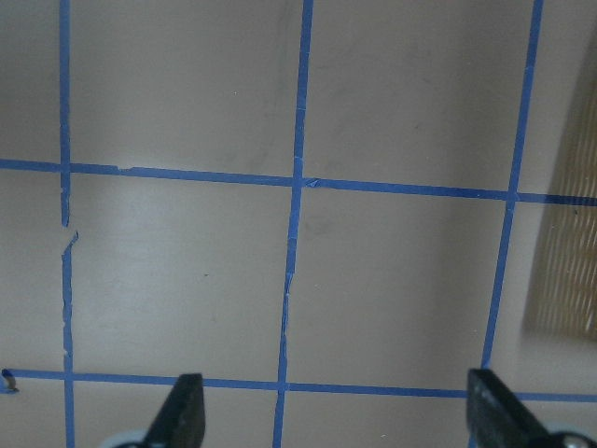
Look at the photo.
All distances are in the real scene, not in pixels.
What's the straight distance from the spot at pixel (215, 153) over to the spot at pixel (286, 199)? roughly 9.1 cm
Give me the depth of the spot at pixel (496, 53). roughly 45.6 cm
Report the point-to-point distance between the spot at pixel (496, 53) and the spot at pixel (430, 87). roughly 7.7 cm
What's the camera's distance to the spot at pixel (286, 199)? roughly 47.5 cm
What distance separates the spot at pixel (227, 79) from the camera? roughly 45.1 cm
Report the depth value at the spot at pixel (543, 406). roughly 53.2 cm
